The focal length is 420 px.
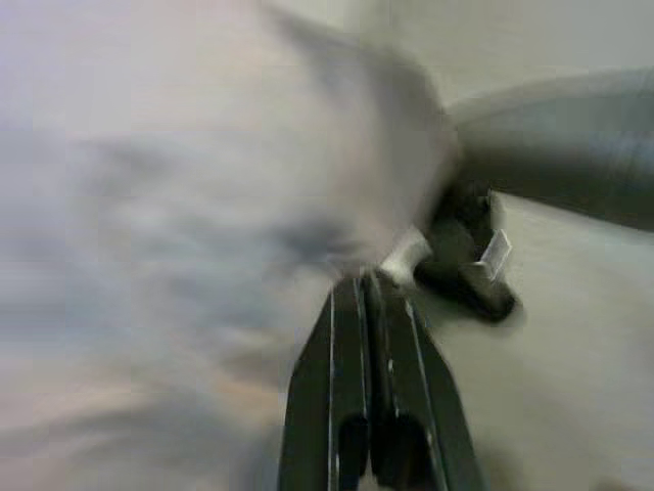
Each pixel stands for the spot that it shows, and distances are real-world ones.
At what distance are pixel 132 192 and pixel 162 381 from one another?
47 millimetres

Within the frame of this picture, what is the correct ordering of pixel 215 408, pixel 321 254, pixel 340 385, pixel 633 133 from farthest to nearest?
pixel 633 133 > pixel 321 254 > pixel 215 408 > pixel 340 385

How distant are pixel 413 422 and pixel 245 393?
50 mm

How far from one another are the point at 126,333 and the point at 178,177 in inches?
1.66

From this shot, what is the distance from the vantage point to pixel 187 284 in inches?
4.12

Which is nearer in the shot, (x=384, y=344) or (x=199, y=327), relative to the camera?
(x=384, y=344)

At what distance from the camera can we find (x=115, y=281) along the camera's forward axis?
3.83 inches

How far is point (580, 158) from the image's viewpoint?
25.8 centimetres

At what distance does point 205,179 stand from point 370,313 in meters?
0.061

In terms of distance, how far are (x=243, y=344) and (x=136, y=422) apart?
3.0 cm

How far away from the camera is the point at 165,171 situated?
111 millimetres

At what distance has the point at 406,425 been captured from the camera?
0.222 ft

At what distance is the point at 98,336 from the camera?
3.64 inches

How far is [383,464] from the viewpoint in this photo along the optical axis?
73 millimetres

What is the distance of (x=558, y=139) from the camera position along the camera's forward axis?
10.46 inches

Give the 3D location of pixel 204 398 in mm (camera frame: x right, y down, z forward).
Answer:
(-29, 35, 98)

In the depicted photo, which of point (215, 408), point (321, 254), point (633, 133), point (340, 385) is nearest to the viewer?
point (340, 385)

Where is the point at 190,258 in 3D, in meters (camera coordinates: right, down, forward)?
(-0.036, 0.003, 0.107)

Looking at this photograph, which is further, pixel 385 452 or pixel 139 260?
pixel 139 260

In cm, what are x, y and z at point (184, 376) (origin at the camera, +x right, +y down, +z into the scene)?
(-3.4, 3.0, 9.8)

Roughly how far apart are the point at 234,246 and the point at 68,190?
0.041m

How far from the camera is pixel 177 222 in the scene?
4.26 inches

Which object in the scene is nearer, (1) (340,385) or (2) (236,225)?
(1) (340,385)
